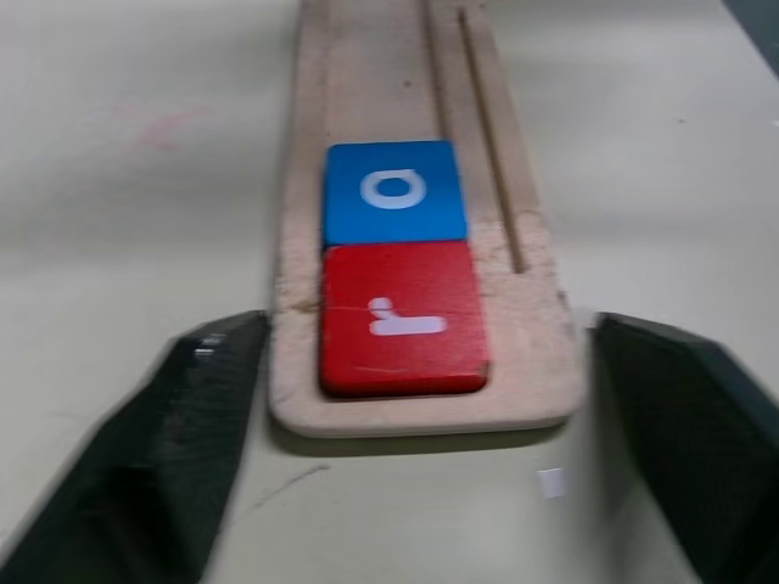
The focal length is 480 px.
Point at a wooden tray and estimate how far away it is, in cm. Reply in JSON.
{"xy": [393, 69], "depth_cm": 13.8}
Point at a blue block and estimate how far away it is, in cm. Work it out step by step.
Location: (391, 191)
Opposite edges: (324, 195), (461, 189)
Span in the image = √((461 - 324)² + (195 - 189)²) = 137 px
Physical span ≈ 2.9 cm
Distance = focal length · physical span / span in the image = 480 · 2.9 / 137 = 10.2 cm
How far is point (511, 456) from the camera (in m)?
0.090
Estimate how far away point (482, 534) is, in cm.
8.3
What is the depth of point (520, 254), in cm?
10.3
